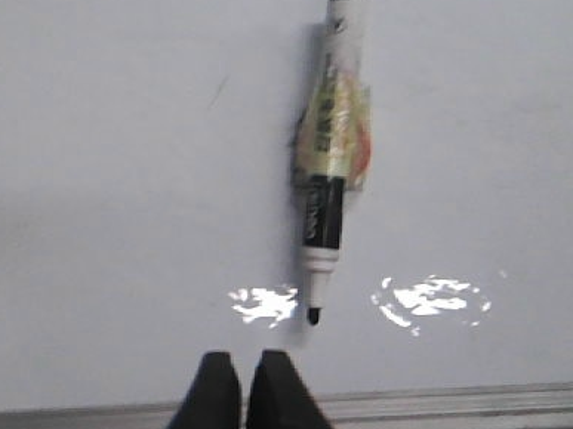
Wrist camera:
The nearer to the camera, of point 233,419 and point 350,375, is point 233,419.
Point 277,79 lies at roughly 285 mm from the camera.
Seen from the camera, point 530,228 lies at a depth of 306 mm.
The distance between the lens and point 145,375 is 270 mm.
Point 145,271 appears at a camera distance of 273 mm.
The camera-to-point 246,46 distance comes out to 284 mm.
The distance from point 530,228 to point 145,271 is 157 mm.
